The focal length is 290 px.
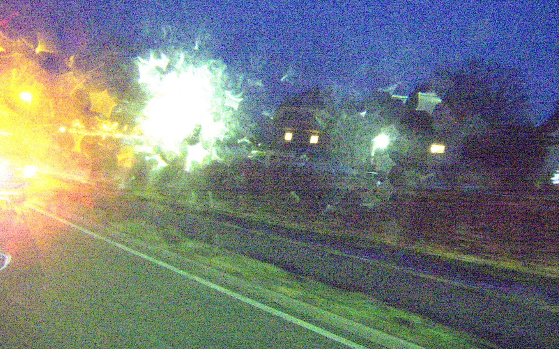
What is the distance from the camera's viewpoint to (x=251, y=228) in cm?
1011

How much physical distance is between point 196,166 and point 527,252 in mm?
13705

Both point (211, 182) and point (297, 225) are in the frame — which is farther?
point (211, 182)

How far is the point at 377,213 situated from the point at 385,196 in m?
0.75

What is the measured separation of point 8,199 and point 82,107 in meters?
45.3

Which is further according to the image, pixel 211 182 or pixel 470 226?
pixel 211 182

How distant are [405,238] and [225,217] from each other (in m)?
7.42

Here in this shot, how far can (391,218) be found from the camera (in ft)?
37.3

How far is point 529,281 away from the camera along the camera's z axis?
8.43m

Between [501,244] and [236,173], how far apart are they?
10.7 meters

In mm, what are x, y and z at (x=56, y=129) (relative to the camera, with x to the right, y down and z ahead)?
(-12993, -2963, 16627)

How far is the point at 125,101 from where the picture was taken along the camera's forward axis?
39.1ft

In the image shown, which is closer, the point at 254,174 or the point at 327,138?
the point at 254,174

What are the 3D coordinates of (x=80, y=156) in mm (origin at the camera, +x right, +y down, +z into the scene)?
(-11036, -1366, 15803)

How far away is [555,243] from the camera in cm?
990

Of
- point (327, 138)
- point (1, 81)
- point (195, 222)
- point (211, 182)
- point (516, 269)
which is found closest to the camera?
point (1, 81)

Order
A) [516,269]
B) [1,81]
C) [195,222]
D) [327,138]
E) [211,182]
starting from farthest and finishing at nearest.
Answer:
[327,138], [211,182], [516,269], [195,222], [1,81]

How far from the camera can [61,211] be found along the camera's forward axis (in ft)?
24.1

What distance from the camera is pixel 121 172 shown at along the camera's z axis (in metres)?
12.2

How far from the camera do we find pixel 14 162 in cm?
584

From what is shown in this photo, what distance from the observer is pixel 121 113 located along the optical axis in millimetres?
11971

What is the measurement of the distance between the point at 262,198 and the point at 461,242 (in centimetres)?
796

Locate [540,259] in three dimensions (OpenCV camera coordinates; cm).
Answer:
(897, 259, 994)
